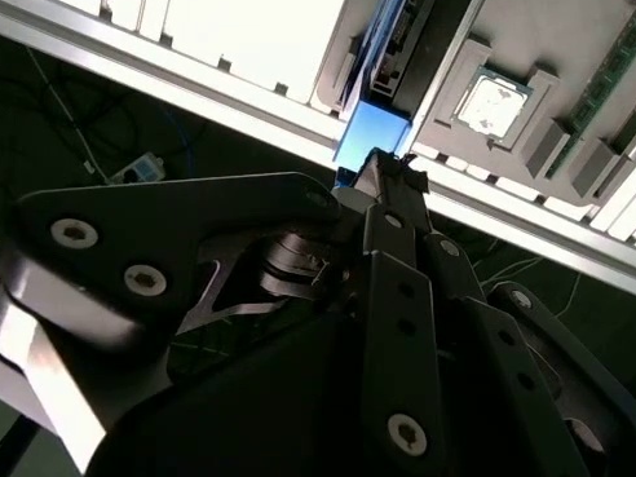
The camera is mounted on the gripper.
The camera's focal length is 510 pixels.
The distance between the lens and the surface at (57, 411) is seven centimetres.
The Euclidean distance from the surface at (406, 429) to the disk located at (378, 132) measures thirteen centimetres.
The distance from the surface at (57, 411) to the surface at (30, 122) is one hundred thirty-eight centimetres.
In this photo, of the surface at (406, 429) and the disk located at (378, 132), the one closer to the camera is the surface at (406, 429).
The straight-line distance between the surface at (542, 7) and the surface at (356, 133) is eighteen centimetres.
